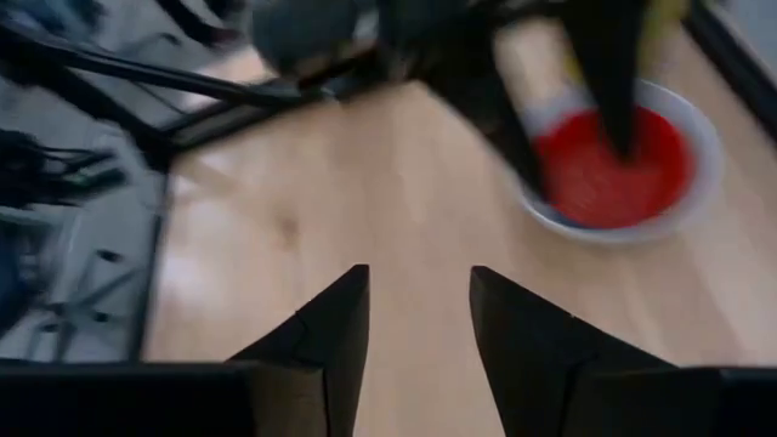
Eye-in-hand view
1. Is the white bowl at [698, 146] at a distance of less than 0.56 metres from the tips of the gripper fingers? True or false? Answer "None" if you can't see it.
true
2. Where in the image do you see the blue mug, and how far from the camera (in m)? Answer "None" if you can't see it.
None
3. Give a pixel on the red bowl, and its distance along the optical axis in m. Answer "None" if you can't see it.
[603, 171], 0.366 metres
